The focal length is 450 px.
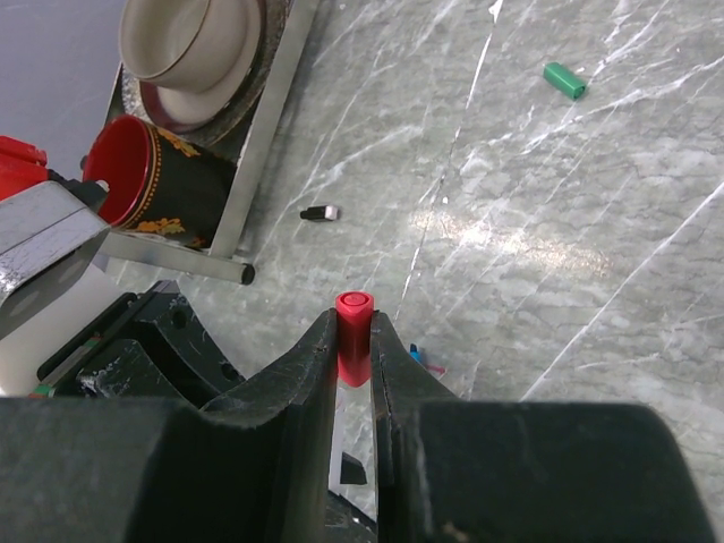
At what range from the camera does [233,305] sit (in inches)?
18.98

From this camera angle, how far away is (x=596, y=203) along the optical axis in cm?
28.6

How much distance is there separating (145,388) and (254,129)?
1.098 feet

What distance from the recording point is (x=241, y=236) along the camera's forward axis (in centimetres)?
49.1

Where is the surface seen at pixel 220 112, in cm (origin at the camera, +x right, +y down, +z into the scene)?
(-15.1, -16.9, 47.4)

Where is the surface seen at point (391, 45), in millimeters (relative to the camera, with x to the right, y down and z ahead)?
(27, -209, 409)

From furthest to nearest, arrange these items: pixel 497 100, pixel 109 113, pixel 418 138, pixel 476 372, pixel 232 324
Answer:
pixel 109 113 → pixel 232 324 → pixel 418 138 → pixel 497 100 → pixel 476 372

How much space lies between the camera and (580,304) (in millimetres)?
283

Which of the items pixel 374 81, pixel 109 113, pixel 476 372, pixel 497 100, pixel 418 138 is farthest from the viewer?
pixel 109 113

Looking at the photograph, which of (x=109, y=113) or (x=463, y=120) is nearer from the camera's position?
(x=463, y=120)

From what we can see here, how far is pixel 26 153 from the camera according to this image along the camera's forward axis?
15.3 cm

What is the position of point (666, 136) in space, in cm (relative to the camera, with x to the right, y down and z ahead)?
(18.8, -8.3, 26.8)

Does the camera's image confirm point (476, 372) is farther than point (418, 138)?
No

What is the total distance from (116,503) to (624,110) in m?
0.339

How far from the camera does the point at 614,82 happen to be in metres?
0.291

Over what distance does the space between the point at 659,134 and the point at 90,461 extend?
1.082ft

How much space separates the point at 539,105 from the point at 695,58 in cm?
9.2

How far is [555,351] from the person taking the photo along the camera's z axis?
0.940ft

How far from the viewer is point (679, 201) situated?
0.260 meters

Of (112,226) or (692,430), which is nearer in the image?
(692,430)

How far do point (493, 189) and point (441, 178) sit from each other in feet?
0.151

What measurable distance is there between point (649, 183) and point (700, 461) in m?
0.161

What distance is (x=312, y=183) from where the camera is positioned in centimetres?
44.1
